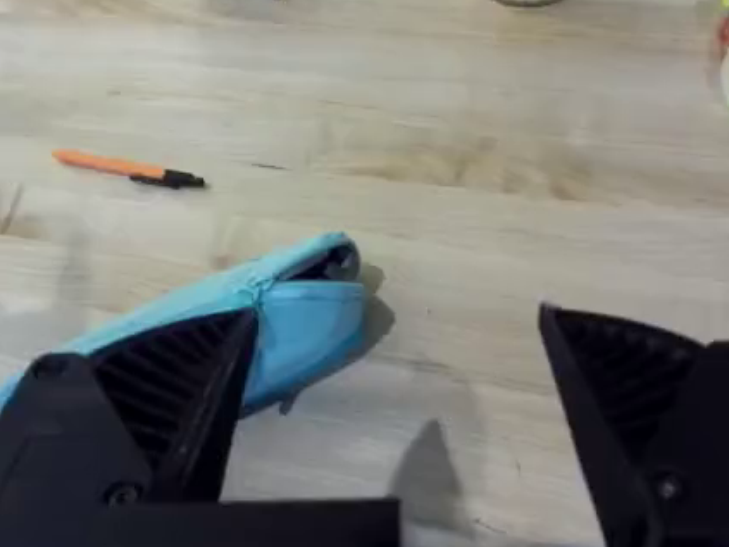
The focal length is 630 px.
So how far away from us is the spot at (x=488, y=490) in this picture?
About 0.371 metres
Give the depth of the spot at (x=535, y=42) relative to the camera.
About 0.486 metres
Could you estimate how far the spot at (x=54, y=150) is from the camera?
About 0.545 metres
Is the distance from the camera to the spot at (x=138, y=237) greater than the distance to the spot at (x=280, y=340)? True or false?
True
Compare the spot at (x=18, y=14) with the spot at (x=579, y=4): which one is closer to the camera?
The spot at (x=579, y=4)
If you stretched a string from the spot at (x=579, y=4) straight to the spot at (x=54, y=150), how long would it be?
About 0.451 metres
